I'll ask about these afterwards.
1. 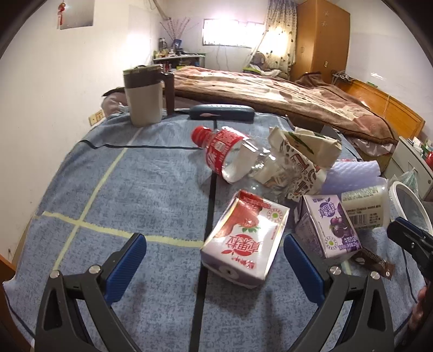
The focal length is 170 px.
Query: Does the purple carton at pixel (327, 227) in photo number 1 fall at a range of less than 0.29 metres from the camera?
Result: Yes.
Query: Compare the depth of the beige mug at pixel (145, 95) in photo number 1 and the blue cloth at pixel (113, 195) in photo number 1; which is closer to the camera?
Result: The blue cloth.
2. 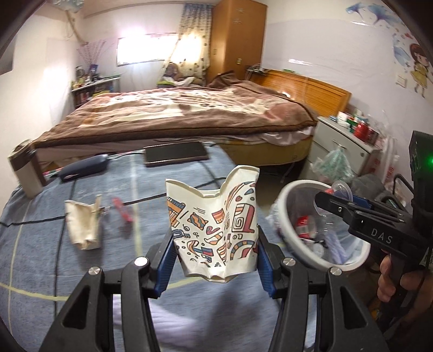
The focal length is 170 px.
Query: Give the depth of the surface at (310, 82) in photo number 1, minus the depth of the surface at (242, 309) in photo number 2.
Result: 1.352 metres.
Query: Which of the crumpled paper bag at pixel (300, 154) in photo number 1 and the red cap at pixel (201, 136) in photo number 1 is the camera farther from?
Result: The red cap.
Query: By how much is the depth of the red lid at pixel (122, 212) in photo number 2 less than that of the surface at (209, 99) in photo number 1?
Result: 0.376 metres.
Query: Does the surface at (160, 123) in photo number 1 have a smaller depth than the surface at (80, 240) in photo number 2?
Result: No.
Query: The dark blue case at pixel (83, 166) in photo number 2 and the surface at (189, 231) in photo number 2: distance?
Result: 0.355 metres.
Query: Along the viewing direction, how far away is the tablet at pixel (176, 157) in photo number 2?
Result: 0.377 metres.
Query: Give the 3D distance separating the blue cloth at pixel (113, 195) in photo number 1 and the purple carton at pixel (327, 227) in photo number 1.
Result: 0.235 metres.
